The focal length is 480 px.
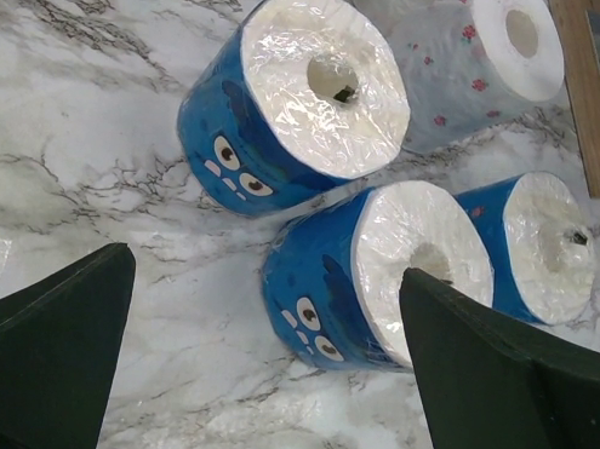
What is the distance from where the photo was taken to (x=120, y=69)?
11.72 inches

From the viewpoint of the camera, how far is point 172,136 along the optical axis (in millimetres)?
309

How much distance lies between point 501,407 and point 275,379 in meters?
0.25

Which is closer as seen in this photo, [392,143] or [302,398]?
[392,143]

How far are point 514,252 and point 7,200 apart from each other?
309 millimetres

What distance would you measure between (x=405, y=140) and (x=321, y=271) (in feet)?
0.66

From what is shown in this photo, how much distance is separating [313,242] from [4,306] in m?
0.19

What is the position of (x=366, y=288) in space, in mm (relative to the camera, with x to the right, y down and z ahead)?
(33, 32, 241)

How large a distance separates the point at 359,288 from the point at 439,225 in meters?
0.07

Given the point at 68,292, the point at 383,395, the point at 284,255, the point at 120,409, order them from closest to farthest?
the point at 68,292 → the point at 120,409 → the point at 284,255 → the point at 383,395

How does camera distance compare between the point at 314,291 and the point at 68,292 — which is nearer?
the point at 68,292

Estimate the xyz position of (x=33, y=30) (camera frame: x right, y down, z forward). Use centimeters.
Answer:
(-15.8, -11.5, 27.2)

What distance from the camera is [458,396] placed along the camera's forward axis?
0.10m

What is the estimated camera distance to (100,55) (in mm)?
292

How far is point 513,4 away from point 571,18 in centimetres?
38.4

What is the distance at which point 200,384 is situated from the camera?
29.0 centimetres

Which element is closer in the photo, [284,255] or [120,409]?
[120,409]

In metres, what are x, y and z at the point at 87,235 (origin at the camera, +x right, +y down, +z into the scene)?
(-0.123, 0.006, 0.269)

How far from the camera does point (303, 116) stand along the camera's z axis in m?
0.24

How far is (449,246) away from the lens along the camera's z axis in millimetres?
282

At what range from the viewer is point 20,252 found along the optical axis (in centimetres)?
24.8

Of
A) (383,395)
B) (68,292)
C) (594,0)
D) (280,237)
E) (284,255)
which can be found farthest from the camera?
(594,0)

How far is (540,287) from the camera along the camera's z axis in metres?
0.33
